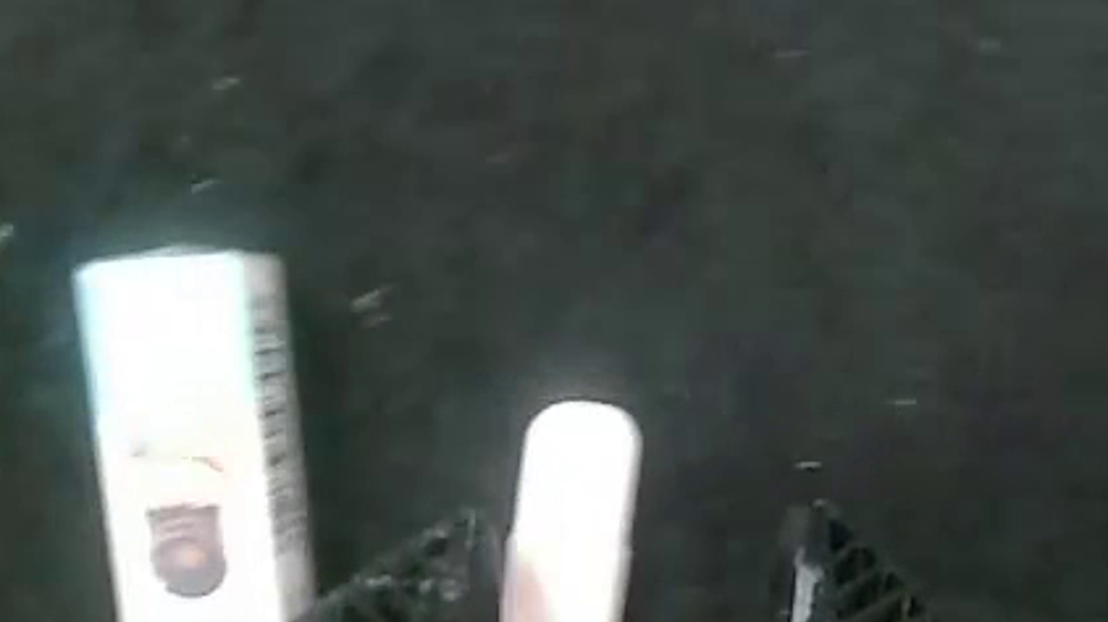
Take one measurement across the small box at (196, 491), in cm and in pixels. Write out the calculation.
True size ≈ 2.0 cm
Edge pixels: (102, 503), (303, 478)
Size in pixels = √((303 - 102)² + (503 - 478)²) = 203 px
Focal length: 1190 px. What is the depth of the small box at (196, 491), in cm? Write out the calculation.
Depth = focal length · true size / size in pixels = 1190 · 2.0 / 203 = 11.7 cm
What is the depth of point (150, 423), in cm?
12.3
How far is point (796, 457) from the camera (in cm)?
13.7
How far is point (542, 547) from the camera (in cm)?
12.9
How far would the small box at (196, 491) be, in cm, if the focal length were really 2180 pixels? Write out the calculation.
Depth = focal length · true size / size in pixels = 2180 · 2.0 / 203 = 21.5 cm
